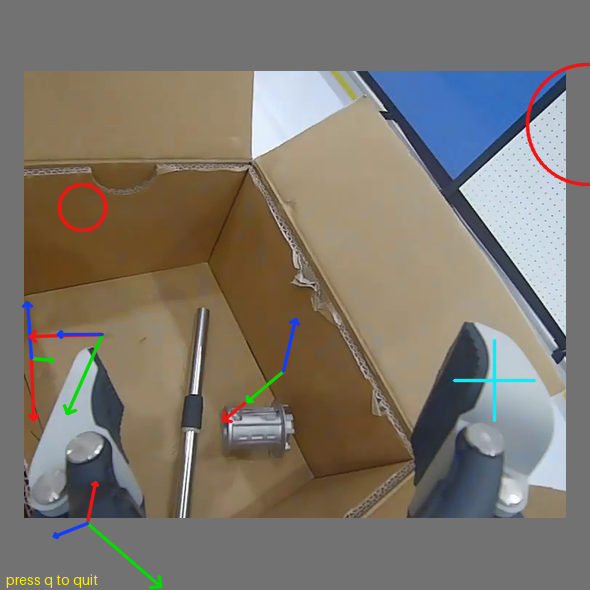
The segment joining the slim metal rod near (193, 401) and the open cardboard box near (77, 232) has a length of 0.177m.
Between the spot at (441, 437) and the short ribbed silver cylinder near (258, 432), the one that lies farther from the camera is the short ribbed silver cylinder near (258, 432).
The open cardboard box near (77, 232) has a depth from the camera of 0.288m.
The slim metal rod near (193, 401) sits 0.325m from the camera.
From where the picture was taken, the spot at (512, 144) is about 1.822m away.
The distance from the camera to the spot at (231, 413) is 0.332m.
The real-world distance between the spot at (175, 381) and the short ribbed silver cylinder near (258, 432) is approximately 0.097m.
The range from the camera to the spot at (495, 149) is 1.891m.
